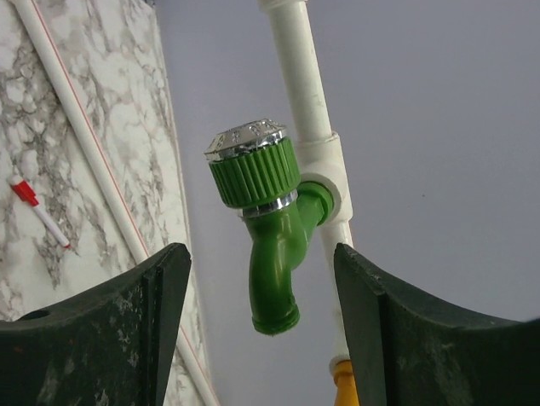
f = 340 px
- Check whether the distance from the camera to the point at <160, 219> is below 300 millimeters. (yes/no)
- No.
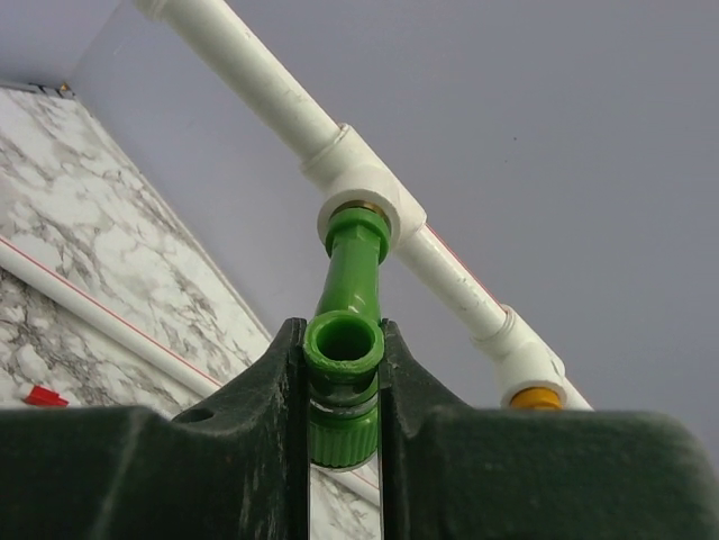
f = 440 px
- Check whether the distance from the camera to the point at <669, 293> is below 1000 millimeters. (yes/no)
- Yes.
